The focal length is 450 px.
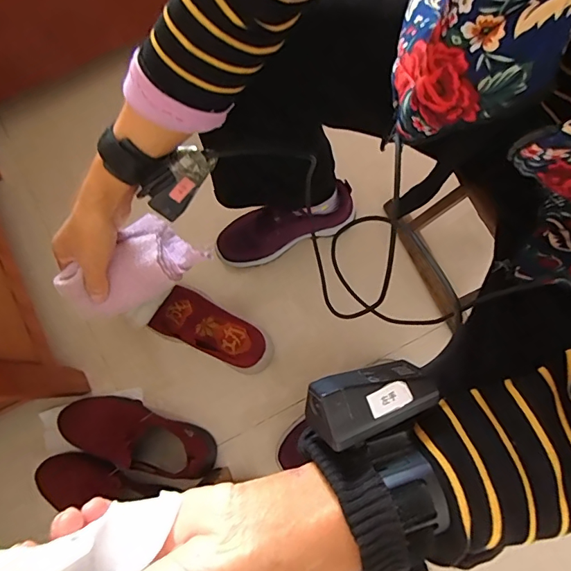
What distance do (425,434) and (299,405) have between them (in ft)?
1.638

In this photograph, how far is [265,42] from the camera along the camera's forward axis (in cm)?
32.6

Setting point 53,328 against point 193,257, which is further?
point 53,328

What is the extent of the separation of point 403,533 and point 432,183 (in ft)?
1.324

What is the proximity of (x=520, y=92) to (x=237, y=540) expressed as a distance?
26.4 cm

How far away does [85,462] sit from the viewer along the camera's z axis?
679 millimetres

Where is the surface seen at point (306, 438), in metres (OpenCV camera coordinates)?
(0.012, 0.086, 0.256)

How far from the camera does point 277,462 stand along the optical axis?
67.9 centimetres

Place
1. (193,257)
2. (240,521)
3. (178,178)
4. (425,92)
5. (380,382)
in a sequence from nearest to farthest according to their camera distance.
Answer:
(240,521)
(380,382)
(425,92)
(178,178)
(193,257)

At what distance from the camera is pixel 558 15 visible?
20.4 centimetres

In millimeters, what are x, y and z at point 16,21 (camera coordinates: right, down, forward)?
(-395, -387, 667)

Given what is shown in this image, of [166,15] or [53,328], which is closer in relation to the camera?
[166,15]

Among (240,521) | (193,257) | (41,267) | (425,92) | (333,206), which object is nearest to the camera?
(240,521)

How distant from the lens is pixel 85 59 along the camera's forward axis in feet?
2.524

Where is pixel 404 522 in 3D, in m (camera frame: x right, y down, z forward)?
(0.055, 0.110, 0.211)

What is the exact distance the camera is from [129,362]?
0.749 metres

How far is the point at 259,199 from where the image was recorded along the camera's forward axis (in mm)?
657

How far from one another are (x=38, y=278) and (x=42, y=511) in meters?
0.371

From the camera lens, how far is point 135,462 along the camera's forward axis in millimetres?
653

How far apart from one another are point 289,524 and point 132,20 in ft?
2.663

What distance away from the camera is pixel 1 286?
2.083 ft

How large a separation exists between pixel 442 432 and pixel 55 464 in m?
0.644
